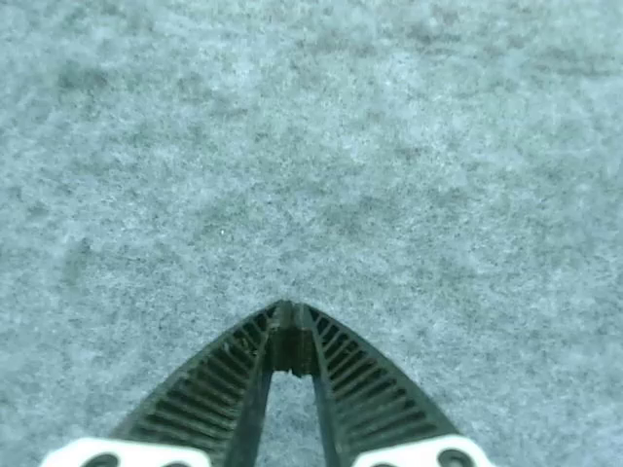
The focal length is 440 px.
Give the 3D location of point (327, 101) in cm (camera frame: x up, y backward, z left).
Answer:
(4.6, -15.3, -0.2)

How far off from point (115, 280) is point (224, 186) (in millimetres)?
47

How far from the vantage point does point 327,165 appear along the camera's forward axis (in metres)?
0.15

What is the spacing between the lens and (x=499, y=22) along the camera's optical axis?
0.514 feet

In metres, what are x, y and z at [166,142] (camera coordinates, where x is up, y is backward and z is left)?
(0.031, -0.150, 0.053)

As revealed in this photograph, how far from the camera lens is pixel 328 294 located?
0.14m

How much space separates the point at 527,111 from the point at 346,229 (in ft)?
0.25

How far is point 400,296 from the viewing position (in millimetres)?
143

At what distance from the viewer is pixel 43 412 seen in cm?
13.7

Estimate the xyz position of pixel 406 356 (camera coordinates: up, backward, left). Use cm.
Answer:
(-3.9, -14.0, -2.7)

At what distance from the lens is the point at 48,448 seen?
13.5cm

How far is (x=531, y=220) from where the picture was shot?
14.7 cm

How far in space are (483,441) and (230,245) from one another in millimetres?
100

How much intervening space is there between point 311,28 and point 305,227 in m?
0.07

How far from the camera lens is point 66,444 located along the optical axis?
13.6 cm

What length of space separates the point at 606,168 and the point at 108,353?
0.573ft

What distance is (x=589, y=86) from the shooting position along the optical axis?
0.502 ft

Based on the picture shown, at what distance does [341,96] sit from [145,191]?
0.07 metres
